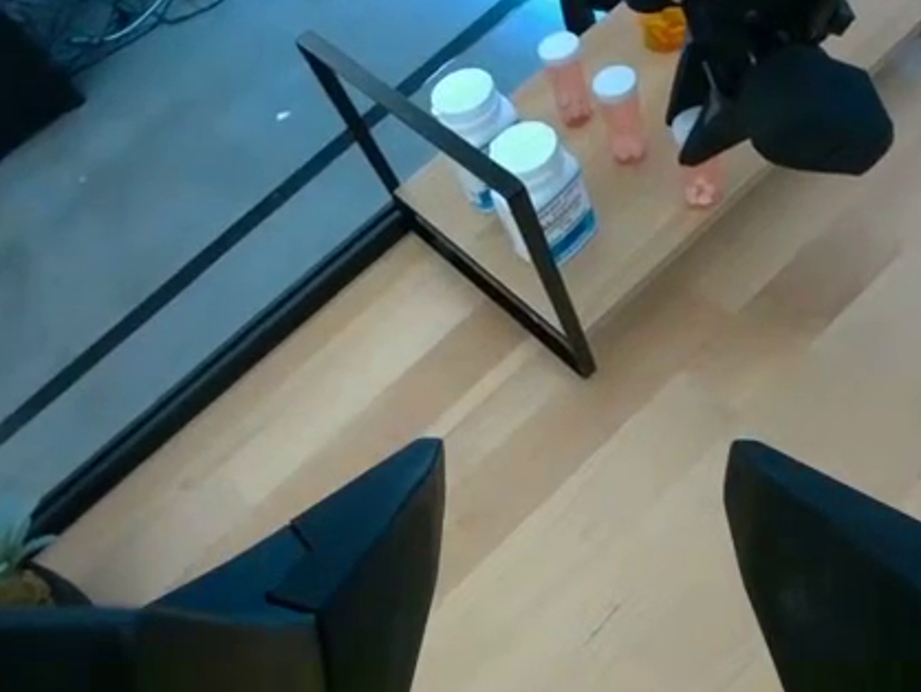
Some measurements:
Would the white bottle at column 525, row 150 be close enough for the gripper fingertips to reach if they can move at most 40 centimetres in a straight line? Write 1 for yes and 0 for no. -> 1
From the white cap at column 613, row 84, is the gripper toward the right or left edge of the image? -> Left.
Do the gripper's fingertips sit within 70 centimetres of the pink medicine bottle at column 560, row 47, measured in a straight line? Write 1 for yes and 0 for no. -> 1
